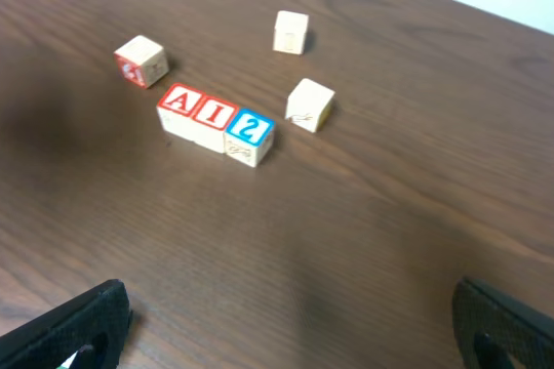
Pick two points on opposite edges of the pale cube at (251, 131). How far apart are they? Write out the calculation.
True span ≈ 4.1 cm
Edge pixels: (238, 160), (259, 115)
Apparent span = sqrt((259 - 238)^2 + (160 - 115)^2) = 50 px
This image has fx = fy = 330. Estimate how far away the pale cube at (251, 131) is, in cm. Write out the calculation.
Depth = focal length * true span / apparent span = 330 * 4.1 / 50 = 27.1 cm
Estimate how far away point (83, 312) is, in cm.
7.6
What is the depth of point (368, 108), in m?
0.328
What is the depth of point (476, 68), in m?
0.379
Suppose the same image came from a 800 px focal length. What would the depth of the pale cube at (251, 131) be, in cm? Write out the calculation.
Depth = focal length * true span / apparent span = 800 * 4.1 / 50 = 65.6 cm
